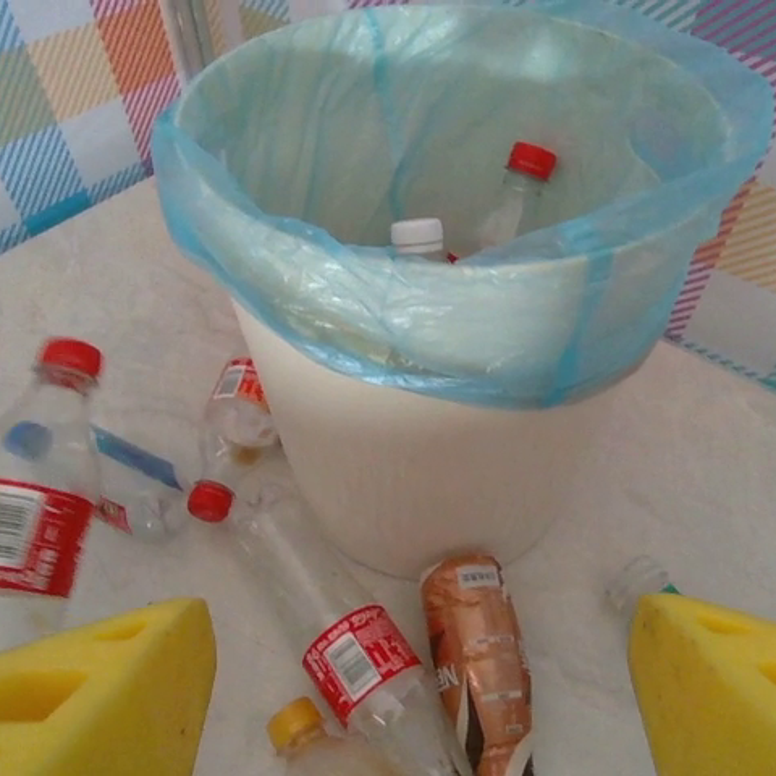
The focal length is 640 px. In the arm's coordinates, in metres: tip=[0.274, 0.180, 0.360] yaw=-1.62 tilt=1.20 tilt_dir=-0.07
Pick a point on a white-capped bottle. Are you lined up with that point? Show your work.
White-capped bottle: pixel (419, 238)
Where the gripper would land if it went straight down: below the picture
Gap right in the picture ~ 0.009 m
Gap up in the picture ~ 0.292 m
Picture right, in the arm's axes = (cos(yaw), sin(yaw)) = (cos(-1.62), sin(-1.62)) = (-0.049, -0.999)
Picture up, in the arm's axes = (-sin(yaw), cos(yaw)) = (0.999, -0.049)
Move = gap right * picture right + gap up * picture up = 0.009 * (-0.049, -0.999) + 0.292 * (0.999, -0.049) = (0.291, -0.023) m
Target = tip + move = (0.274, 0.180) + (0.291, -0.023) = (0.565, 0.157) m
Distance to move = sqrt(0.291**2 + (-0.023)**2) = 0.292 m
Lined up (within 0.02 m)? 0.292 >= 0.02, so no
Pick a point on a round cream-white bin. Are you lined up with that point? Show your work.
Round cream-white bin: pixel (419, 469)
Where the gripper would land if it went straight down: below the picture
Gap right in the picture ~ 0.009 m
Gap up in the picture ~ 0.154 m
Picture right, in the arm's axes = (cos(yaw), sin(yaw)) = (cos(-1.62), sin(-1.62)) = (-0.049, -0.999)
Picture up, in the arm's axes = (-sin(yaw), cos(yaw)) = (0.999, -0.049)
Move = gap right * picture right + gap up * picture up = 0.009 * (-0.049, -0.999) + 0.154 * (0.999, -0.049) = (0.153, -0.017) m
Target = tip + move = (0.274, 0.180) + (0.153, -0.017) = (0.427, 0.163) m
Distance to move = sqrt(0.153**2 + (-0.017)**2) = 0.154 m
Lined up (within 0.02 m)? 0.154 >= 0.02, so no
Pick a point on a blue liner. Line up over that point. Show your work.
Blue liner: pixel (387, 309)
Where the gripper would land if it went straight down: below the picture
Gap right in the picture ~ -0.008 m
Gap up in the picture ~ 0.141 m
Picture right, in the arm's axes = (cos(yaw), sin(yaw)) = (cos(-1.62), sin(-1.62)) = (-0.049, -0.999)
Picture up, in the arm's axes = (-sin(yaw), cos(yaw)) = (0.999, -0.049)
Move = gap right * picture right + gap up * picture up = -0.008 * (-0.049, -0.999) + 0.141 * (0.999, -0.049) = (0.141, 0.001) m
Target = tip + move = (0.274, 0.180) + (0.141, 0.001) = (0.415, 0.181) m
Distance to move = sqrt(0.141**2 + 0.001**2) = 0.141 m
Lined up before moving (within 0.02 m)? 0.141 >= 0.02, so no
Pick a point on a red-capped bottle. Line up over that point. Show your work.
Red-capped bottle: pixel (526, 168)
Where the gripper would land if it went straight down: below the picture
Gap right in the picture ~ 0.078 m
Gap up in the picture ~ 0.347 m
Picture right, in the arm's axes = (cos(yaw), sin(yaw)) = (cos(-1.62), sin(-1.62)) = (-0.049, -0.999)
Picture up, in the arm's axes = (-sin(yaw), cos(yaw)) = (0.999, -0.049)
Move = gap right * picture right + gap up * picture up = 0.078 * (-0.049, -0.999) + 0.347 * (0.999, -0.049) = (0.343, -0.095) m
Target = tip + move = (0.274, 0.180) + (0.343, -0.095) = (0.617, 0.085) m
Distance to move = sqrt(0.343**2 + (-0.095)**2) = 0.356 m
Lined up before moving (within 0.02 m)? 0.356 >= 0.02, so no
